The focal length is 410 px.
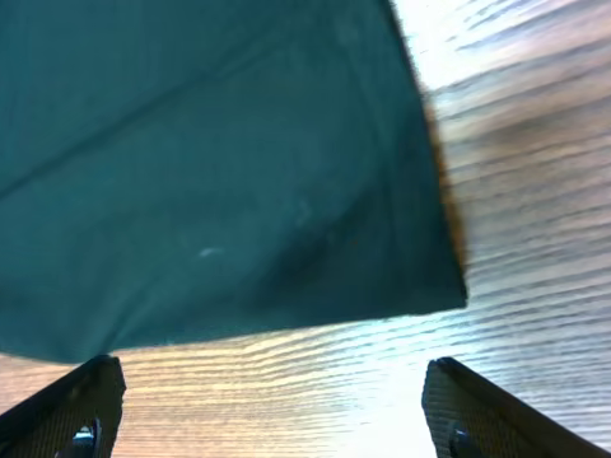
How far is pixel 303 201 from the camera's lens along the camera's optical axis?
164 millimetres

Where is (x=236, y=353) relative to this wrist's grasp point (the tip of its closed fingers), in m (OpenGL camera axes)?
(-0.026, -0.026, -0.105)

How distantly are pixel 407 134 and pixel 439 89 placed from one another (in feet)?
0.056

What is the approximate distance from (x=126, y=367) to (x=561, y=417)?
208mm

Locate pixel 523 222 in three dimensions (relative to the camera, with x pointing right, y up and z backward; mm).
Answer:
(73, 2, -144)

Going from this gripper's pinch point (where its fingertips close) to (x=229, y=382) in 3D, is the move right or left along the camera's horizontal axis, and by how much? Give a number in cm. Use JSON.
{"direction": "left", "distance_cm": 3.1}

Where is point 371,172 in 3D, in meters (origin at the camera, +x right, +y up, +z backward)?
(0.023, 0.021, -0.153)

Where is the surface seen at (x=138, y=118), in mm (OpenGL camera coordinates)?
(-73, 48, -175)

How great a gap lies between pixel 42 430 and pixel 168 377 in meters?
0.169

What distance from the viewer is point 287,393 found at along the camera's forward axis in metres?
0.197

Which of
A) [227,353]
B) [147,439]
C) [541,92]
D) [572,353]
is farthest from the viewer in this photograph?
[147,439]

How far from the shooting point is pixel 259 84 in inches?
6.10

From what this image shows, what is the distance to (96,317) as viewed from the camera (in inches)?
8.77

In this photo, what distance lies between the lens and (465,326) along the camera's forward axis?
16.1 cm

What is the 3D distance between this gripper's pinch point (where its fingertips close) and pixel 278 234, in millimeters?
84

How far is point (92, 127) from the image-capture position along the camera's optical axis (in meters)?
0.183

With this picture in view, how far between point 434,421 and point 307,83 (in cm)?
11.4

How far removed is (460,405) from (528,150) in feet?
0.298

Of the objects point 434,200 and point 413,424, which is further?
point 413,424

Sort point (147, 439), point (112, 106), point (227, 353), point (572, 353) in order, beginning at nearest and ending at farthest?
point (572, 353)
point (112, 106)
point (227, 353)
point (147, 439)

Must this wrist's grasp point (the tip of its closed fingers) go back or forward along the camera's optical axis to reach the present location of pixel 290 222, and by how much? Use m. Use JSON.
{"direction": "forward", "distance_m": 0.074}

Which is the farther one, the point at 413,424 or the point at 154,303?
the point at 154,303

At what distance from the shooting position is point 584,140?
0.131 meters

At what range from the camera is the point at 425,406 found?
0.321 feet

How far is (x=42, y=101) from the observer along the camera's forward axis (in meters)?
0.187

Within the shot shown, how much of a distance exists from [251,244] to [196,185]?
0.035 m

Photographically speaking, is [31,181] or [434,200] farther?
[31,181]
